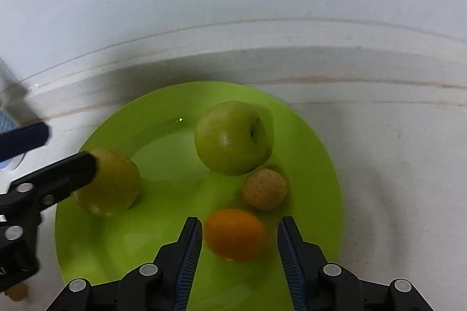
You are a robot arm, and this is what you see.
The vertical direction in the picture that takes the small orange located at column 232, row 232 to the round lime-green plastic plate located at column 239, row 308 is down.
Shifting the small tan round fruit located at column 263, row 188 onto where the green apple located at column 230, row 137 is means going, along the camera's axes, 20 millimeters to the left, 31 millimeters up and 0 millimeters back.
